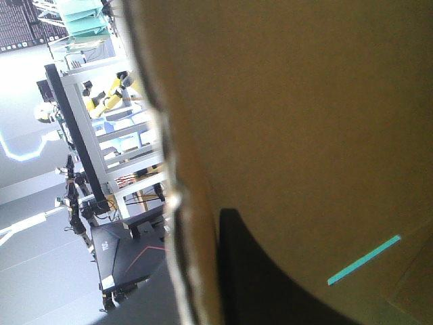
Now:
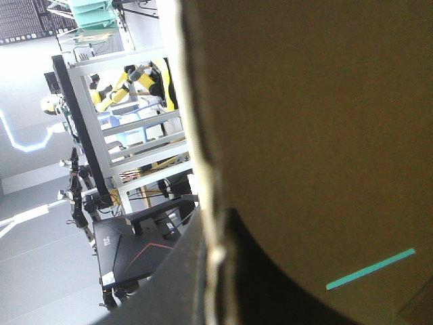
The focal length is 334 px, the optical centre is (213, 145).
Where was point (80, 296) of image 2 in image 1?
[80, 302]
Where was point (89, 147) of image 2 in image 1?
[84, 154]
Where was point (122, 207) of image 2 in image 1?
[119, 212]
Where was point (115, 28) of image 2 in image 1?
[106, 34]
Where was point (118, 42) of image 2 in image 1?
[110, 48]
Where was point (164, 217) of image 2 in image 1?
[161, 219]
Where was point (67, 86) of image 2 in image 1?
[60, 94]
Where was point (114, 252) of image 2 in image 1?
[112, 256]
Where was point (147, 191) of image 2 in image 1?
[143, 196]
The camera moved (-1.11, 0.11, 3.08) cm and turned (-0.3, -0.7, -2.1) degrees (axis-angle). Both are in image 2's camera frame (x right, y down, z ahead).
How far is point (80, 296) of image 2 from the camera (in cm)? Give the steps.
Match in image 1: (80, 302)
Lens distortion: small
With the camera's turn undone = (80, 302) rotated by (0.3, 0.7, 2.1) degrees = (79, 294)
Disparity in y = 294 - 296 = -2 px, too small to triangulate
Depth ≈ 325.3 cm
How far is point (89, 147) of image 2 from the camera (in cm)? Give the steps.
Match in image 1: (84, 154)
Lens distortion: small
With the camera's turn undone = (84, 154) rotated by (0.3, 0.7, 2.1) degrees = (88, 148)
Disparity in x = 88 - 89 = -1 px, too small to triangulate
Depth ≈ 213.8 cm
